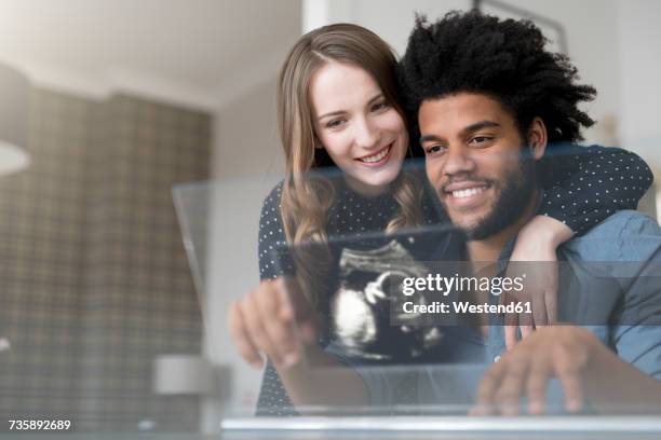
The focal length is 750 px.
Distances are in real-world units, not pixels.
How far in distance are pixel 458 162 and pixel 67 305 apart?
2009mm

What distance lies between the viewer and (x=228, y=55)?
7.32 feet

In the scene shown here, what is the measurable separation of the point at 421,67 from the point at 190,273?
2.00 meters

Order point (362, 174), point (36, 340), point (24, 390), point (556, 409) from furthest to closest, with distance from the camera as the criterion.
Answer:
point (36, 340)
point (24, 390)
point (362, 174)
point (556, 409)

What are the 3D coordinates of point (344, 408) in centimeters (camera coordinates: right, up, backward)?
(1, -13, -51)

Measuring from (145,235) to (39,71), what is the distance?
59 cm

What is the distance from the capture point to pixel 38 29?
2.08m

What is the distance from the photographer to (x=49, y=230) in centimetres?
228

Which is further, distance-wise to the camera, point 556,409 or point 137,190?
point 137,190

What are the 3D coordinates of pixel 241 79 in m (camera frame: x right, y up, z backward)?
(-0.28, 0.44, -2.33)

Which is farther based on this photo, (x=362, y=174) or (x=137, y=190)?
(x=137, y=190)

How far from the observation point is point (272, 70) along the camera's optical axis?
223cm

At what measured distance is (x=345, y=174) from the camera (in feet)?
1.75

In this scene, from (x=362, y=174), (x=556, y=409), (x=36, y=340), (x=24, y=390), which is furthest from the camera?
(x=36, y=340)

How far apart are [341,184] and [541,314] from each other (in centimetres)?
16

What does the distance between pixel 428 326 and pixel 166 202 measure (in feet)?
6.55

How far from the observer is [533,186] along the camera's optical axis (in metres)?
0.48

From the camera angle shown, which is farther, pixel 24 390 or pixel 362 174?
pixel 24 390

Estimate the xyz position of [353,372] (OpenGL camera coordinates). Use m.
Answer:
(0.02, -0.10, -0.51)

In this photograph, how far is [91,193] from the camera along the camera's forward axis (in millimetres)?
2383

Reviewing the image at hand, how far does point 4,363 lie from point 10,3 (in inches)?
40.2

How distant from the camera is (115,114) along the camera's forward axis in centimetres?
235

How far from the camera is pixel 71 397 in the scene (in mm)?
1984
